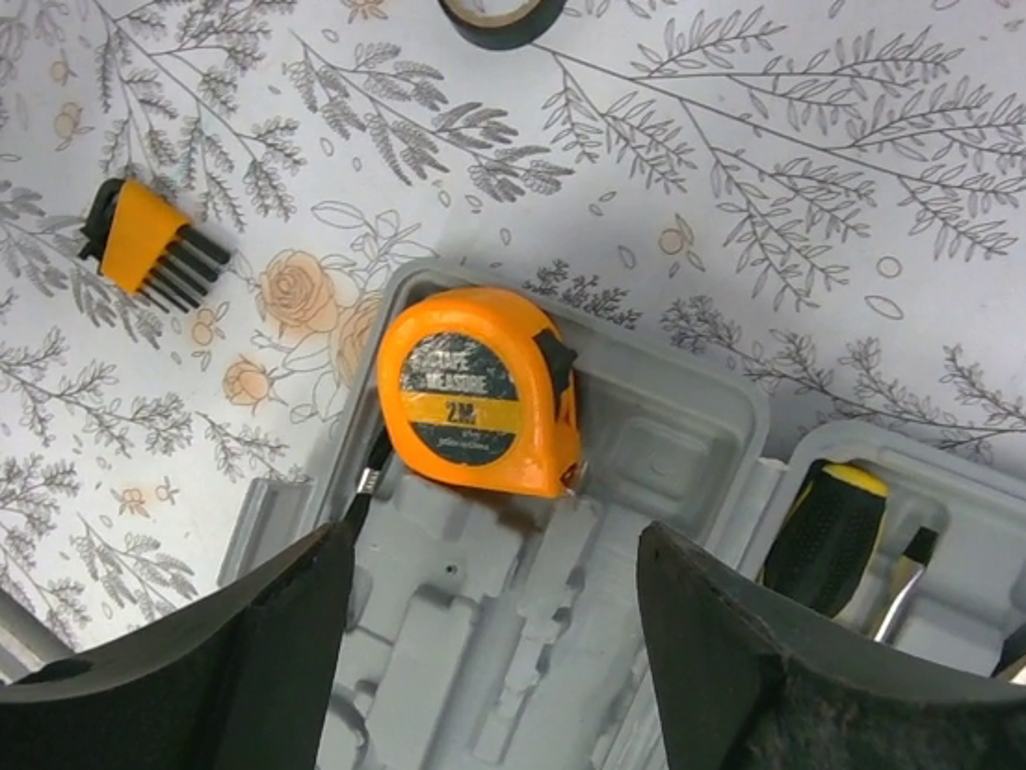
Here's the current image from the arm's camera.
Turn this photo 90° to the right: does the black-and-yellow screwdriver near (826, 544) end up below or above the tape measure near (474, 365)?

below

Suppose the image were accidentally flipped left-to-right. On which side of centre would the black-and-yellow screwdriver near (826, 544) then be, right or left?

left

